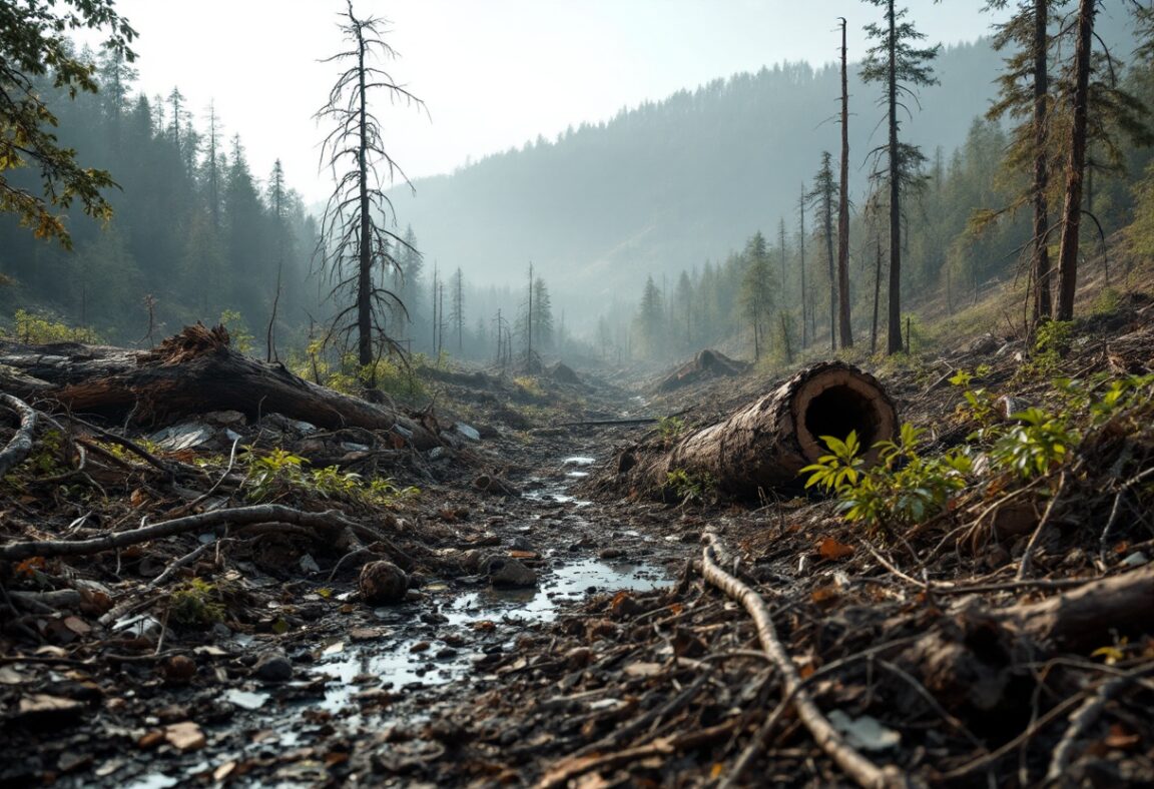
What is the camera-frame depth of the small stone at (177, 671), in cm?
333.8
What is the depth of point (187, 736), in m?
2.79
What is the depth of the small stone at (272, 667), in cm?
356.1
